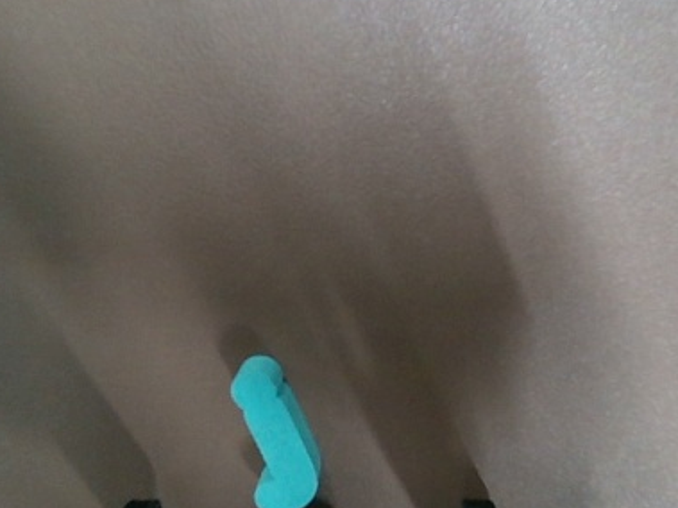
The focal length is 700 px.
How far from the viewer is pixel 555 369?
0.457 feet

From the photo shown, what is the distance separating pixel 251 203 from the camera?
0.447 feet

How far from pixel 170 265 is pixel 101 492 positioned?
0.188ft

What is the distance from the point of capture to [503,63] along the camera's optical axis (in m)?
0.125

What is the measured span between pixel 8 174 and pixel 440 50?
0.088 meters

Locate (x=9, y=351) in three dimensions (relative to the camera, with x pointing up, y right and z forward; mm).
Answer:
(-21, -70, 149)

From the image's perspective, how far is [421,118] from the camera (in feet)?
0.424

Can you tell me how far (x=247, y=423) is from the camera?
138mm

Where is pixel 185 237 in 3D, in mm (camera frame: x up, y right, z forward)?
(3, -31, 139)

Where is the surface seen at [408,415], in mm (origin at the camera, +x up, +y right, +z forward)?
(-34, 15, 145)

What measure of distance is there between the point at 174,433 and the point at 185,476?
0.035ft

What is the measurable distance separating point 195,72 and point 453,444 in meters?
0.091

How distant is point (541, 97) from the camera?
12.6 centimetres

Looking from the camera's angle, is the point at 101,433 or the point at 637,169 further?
the point at 101,433

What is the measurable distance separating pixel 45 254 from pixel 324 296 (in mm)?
58

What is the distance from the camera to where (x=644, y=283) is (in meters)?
0.133

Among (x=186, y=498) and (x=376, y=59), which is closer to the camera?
(x=376, y=59)

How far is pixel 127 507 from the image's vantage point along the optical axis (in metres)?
0.151

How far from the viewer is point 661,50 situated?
0.122 m

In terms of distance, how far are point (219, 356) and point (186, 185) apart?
3.6cm

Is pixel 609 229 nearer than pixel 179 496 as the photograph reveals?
Yes
